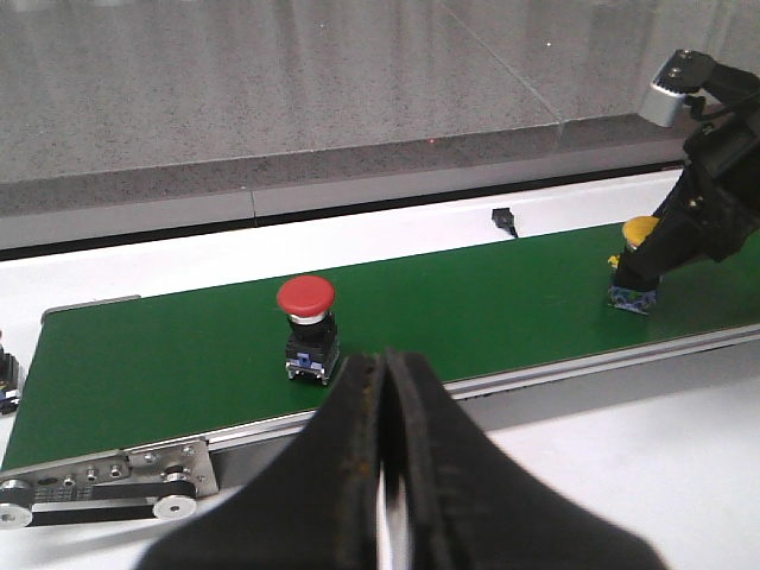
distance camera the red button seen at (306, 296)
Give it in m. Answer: 0.375
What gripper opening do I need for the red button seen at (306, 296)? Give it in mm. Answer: 37
